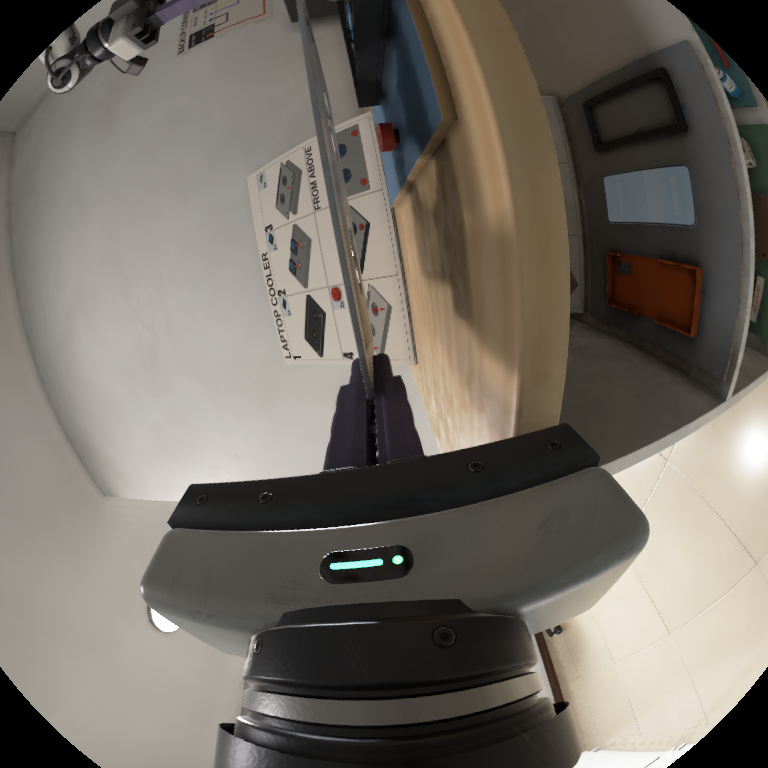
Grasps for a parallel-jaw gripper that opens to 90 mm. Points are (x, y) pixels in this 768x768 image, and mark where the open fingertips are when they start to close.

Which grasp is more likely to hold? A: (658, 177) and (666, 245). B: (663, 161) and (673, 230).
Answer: B

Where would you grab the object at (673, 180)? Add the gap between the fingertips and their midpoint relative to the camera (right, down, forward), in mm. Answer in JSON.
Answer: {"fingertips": [[663, 161], [671, 230]], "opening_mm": 90, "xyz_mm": [340, -225, 164]}

